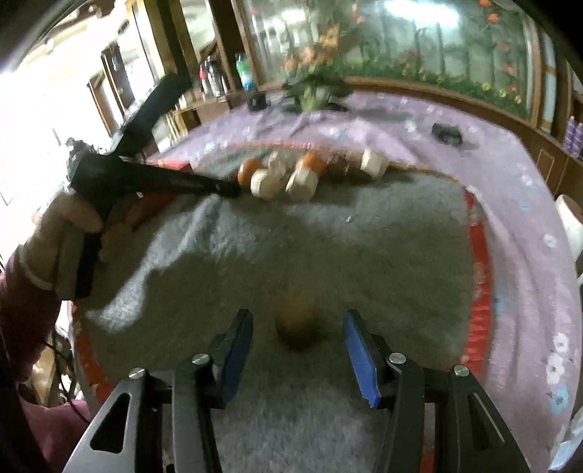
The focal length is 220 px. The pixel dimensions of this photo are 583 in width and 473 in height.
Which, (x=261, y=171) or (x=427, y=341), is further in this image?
(x=261, y=171)

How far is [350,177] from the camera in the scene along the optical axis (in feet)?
0.710

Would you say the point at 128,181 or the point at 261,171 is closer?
the point at 128,181

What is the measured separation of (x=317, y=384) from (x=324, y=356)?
0.018 meters

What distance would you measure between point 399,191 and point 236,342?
0.202m

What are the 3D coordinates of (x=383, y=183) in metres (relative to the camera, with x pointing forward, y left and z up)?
(0.214, -0.095, 0.079)

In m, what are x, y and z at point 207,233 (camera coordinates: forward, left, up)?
(0.212, 0.087, 0.026)

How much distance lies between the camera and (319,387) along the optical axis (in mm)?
111

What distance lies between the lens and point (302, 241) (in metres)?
0.184

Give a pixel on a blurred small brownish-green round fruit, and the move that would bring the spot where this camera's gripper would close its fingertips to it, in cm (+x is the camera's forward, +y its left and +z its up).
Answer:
(296,326), offset (-0.5, 0.0, -0.2)

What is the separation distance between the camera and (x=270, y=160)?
0.818 ft

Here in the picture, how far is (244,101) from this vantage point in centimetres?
134.5

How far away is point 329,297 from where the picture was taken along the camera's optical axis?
147 mm

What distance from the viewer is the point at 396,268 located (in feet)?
0.492

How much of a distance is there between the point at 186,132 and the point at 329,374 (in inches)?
98.68

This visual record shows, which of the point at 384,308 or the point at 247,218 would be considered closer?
the point at 384,308

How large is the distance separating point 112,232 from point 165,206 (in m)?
0.130

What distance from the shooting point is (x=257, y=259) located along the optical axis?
180 mm
